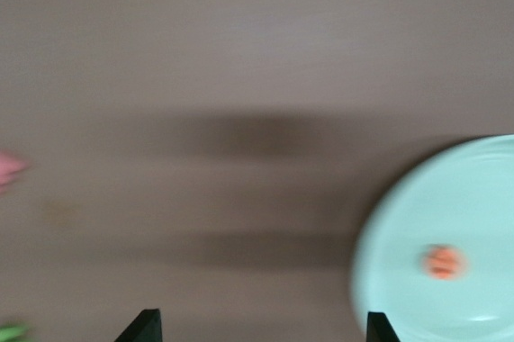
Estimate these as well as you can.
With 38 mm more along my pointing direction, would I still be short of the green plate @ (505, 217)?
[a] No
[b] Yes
b
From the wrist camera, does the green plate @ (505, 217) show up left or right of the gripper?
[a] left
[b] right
b
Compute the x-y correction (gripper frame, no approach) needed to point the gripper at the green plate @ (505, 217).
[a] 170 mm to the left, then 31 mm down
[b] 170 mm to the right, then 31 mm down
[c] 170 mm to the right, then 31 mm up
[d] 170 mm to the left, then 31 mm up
c
